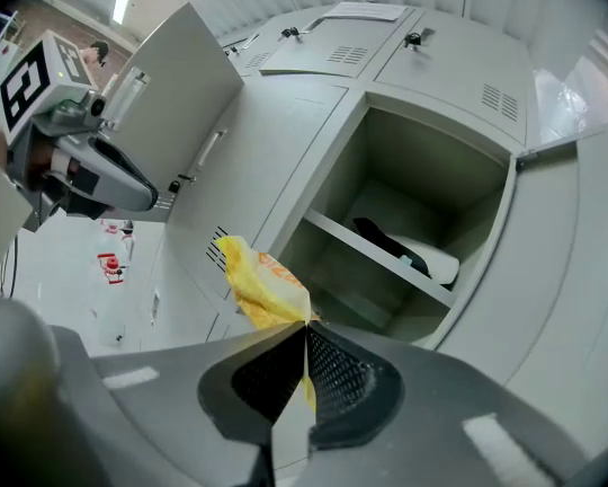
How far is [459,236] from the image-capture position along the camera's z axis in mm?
311

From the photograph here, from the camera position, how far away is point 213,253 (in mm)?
285

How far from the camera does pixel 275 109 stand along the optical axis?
10.25 inches

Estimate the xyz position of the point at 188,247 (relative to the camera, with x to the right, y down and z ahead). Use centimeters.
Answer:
(-23.8, 1.0, 31.5)

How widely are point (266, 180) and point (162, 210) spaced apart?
0.295m

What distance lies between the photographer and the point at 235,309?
0.260m

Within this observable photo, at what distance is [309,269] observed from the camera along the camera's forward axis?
1.940 ft

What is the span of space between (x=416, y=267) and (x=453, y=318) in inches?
4.62

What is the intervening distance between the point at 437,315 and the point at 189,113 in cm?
63.2

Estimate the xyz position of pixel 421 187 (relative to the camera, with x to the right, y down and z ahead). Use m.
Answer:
(0.321, -0.151, 0.393)

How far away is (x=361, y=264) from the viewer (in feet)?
1.879

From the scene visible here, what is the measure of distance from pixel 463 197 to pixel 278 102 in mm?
449

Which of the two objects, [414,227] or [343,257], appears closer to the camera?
[414,227]

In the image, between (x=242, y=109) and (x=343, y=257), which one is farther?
(x=343, y=257)

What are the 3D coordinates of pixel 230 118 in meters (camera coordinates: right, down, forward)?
(-0.162, -0.267, 0.302)

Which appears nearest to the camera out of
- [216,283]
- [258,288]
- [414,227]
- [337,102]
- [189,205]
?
[258,288]

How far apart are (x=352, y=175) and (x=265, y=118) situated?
0.258 metres

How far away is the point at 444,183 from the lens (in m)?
0.302

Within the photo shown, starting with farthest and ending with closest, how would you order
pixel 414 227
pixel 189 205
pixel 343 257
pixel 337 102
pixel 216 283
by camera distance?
pixel 343 257 → pixel 414 227 → pixel 189 205 → pixel 216 283 → pixel 337 102

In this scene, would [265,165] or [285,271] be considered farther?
[265,165]

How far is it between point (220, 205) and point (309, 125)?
0.669ft

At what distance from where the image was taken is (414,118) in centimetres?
19.0

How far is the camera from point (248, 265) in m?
0.130
